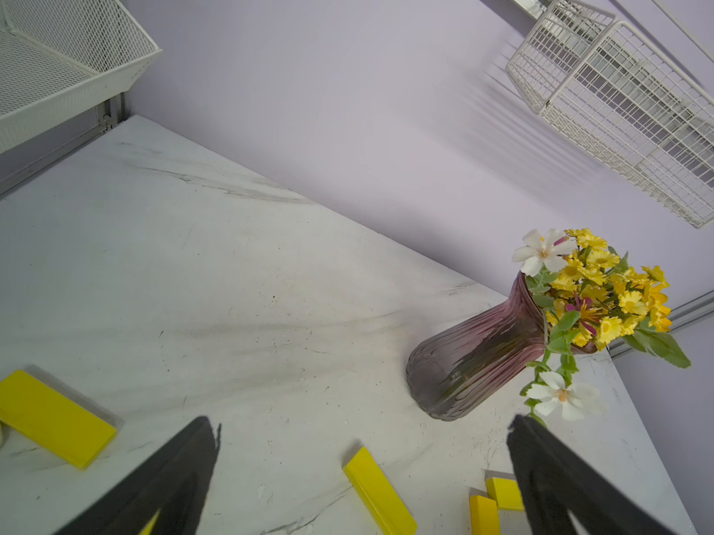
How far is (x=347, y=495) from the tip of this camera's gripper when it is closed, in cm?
28.5

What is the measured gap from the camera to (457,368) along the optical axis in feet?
1.23

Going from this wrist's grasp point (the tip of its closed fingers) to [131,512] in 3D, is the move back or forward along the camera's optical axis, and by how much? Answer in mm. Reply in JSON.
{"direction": "back", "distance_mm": 32}

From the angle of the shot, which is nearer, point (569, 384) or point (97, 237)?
point (569, 384)

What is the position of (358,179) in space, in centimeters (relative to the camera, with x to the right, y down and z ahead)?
(0.3, -15.2, 55.3)

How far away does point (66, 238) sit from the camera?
13.55 inches

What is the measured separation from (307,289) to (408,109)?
12.08 inches

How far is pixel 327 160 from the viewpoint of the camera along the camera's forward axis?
53.6 centimetres

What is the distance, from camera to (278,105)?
48.6 cm

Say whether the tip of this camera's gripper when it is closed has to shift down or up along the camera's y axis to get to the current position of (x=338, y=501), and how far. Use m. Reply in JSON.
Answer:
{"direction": "down", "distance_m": 0.175}

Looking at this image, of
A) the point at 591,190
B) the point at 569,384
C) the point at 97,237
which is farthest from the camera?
the point at 591,190

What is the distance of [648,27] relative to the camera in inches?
13.96

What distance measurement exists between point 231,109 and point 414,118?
0.978 feet

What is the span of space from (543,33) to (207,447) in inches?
19.68

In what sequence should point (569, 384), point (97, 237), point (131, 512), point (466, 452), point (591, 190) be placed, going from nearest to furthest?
point (131, 512) < point (569, 384) < point (97, 237) < point (466, 452) < point (591, 190)

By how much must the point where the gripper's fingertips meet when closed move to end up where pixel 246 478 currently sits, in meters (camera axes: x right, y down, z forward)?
(-0.107, 0.137, 0.195)

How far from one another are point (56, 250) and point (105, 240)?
0.04 meters

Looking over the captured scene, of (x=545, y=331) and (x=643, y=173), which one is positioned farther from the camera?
(x=643, y=173)

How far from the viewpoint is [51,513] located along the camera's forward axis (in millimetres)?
231

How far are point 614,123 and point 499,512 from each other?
537 millimetres

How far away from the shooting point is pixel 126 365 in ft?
0.99

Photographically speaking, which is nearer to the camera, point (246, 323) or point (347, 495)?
point (347, 495)

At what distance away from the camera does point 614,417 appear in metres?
0.61

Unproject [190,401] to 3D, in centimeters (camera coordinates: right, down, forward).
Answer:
(-16.5, 12.5, 30.7)

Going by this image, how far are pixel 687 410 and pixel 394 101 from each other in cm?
87.6

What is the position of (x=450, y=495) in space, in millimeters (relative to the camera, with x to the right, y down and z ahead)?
(115, 260, 366)

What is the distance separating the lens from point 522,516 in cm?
38.8
